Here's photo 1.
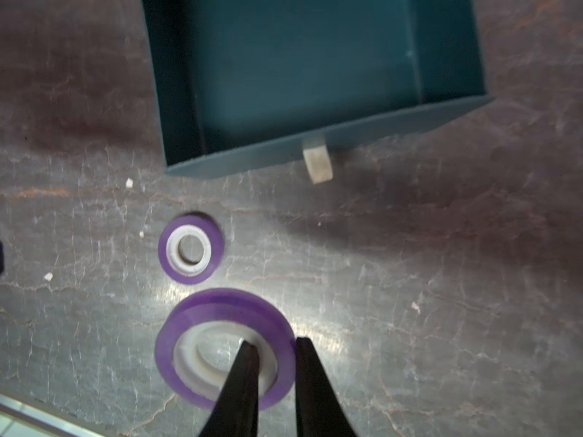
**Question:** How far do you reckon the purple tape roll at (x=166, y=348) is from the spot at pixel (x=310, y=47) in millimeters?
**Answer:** 210

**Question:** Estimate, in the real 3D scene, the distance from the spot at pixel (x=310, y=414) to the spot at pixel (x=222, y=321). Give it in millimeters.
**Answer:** 39

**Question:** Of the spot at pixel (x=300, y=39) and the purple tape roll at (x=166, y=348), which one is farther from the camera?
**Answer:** spot at pixel (x=300, y=39)

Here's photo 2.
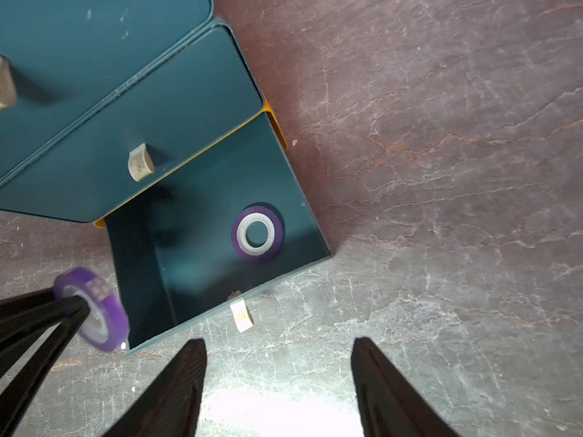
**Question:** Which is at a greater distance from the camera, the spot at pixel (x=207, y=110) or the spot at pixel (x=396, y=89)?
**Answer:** spot at pixel (x=396, y=89)

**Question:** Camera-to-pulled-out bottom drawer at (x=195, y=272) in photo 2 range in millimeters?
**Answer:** 262

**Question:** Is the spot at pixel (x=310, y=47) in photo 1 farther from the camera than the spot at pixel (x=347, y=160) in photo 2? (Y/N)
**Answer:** N.

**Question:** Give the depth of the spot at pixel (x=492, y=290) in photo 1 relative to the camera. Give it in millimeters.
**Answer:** 200

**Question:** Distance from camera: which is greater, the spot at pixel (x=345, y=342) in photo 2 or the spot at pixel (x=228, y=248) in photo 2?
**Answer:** spot at pixel (x=228, y=248) in photo 2

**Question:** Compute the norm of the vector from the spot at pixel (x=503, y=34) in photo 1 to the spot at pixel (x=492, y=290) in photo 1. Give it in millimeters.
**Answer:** 179

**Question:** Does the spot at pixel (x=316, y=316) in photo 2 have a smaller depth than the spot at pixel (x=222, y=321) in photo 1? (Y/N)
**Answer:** N.

